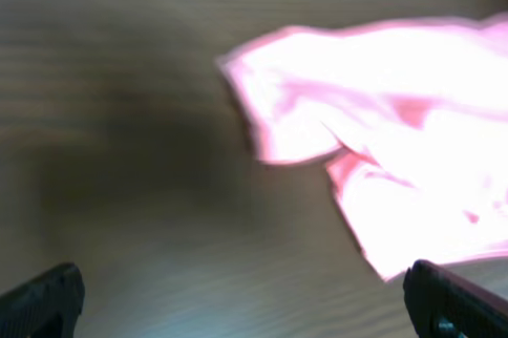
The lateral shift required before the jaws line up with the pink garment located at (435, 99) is 158 mm to the right.
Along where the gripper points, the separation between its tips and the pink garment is 204 mm.
